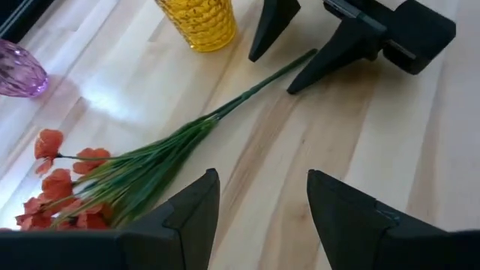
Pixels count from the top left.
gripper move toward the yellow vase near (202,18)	left by 4.8 centimetres, up by 8.3 centimetres and forward by 15.5 centimetres
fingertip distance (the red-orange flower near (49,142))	17.8 centimetres
